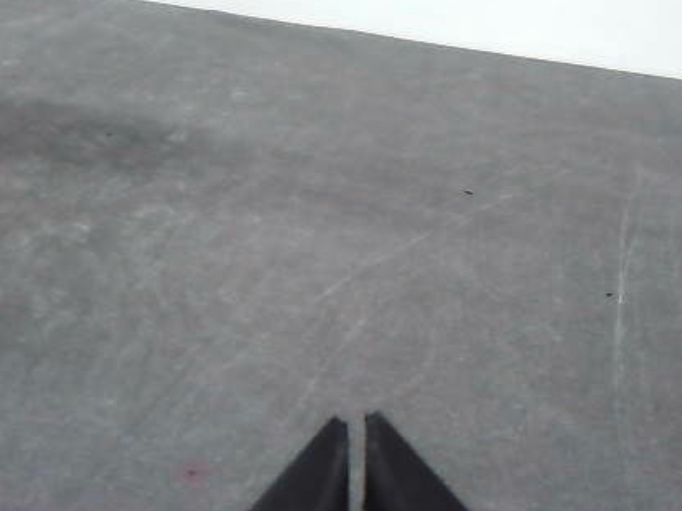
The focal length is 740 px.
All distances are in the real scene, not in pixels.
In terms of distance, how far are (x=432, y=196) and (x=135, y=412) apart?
0.233 m

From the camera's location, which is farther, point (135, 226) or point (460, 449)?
point (135, 226)

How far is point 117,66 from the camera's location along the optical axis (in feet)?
1.866

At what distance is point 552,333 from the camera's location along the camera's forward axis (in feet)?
1.130

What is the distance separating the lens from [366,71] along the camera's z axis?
2.036ft

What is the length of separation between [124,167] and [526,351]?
252 millimetres

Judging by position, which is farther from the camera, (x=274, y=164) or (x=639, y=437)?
(x=274, y=164)

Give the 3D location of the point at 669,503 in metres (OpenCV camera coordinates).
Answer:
(0.118, 0.089, 0.266)

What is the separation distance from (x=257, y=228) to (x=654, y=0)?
1.528ft

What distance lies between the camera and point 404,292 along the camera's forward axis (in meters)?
0.360

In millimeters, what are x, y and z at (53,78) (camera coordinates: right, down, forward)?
(-204, -126, 537)

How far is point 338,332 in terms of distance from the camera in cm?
33.0

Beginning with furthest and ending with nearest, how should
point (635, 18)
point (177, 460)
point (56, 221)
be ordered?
point (635, 18), point (56, 221), point (177, 460)

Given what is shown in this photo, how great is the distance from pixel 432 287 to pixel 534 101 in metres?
0.296

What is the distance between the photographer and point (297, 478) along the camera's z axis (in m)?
0.101

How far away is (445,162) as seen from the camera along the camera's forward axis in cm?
48.9

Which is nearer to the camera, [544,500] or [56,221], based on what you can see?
[544,500]

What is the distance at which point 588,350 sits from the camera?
0.336 metres

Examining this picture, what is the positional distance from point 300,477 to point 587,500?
0.196 meters

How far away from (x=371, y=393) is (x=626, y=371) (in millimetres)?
117

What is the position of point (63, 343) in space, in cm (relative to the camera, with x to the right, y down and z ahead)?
(-11.3, 3.6, 30.5)

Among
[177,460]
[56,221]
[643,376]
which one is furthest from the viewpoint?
[56,221]

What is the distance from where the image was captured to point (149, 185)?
0.422 m
